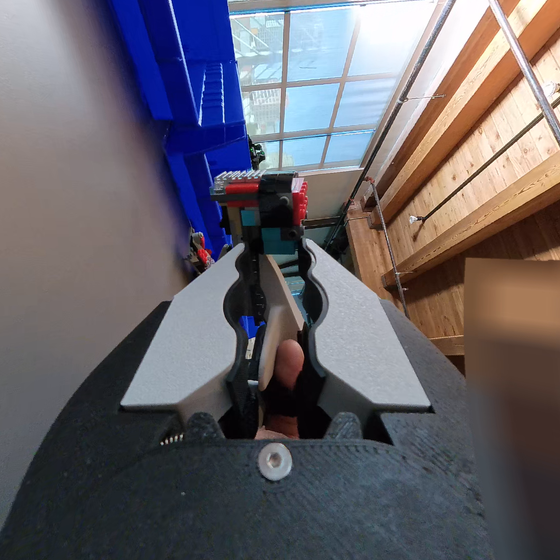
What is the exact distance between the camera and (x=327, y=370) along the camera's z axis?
7.1 centimetres

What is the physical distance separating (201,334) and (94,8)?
0.282 m

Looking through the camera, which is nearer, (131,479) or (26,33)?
(131,479)

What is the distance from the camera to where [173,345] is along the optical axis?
3.05 inches

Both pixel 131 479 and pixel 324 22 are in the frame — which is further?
pixel 324 22

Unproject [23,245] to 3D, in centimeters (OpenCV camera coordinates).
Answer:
(-11.2, -1.5, 11.9)

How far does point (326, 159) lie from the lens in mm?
4439

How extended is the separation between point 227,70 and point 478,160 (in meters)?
3.676

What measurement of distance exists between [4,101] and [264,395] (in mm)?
195

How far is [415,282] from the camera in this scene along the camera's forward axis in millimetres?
4687

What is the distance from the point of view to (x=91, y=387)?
0.219ft

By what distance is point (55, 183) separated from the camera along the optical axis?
0.143 m

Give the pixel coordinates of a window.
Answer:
(308,83)

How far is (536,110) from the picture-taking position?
245.0cm

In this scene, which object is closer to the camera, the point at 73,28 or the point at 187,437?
the point at 187,437

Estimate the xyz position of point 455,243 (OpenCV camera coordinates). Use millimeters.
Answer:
(2001, -423, 3228)

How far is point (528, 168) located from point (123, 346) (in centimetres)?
357.6

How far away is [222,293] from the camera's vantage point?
0.316 ft
